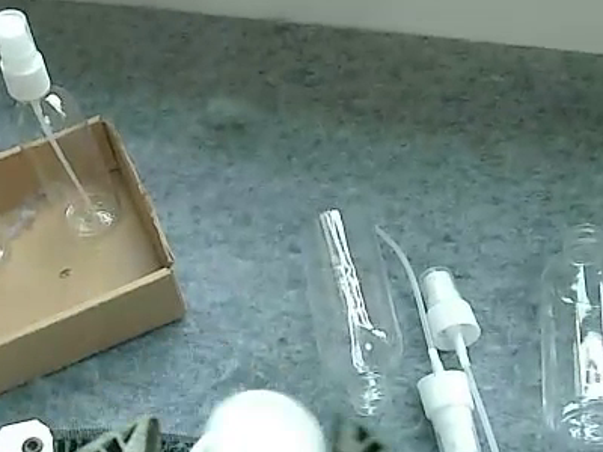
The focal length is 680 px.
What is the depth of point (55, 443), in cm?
18.7
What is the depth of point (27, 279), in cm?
42.3
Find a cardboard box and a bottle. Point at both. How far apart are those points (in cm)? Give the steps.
Cardboard box: at (39, 332), depth ≈ 34.7 cm
Bottle: at (50, 115), depth ≈ 36.7 cm
Gap in the image plane ≈ 11.6 cm
Depth gap = 36.7 − 34.7 = 2.0 cm
Straight-line distance = √(gap in the image plane² + depth gap²) = √(11.6² + 2.0²) = 11.8 cm
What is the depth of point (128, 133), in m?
0.492
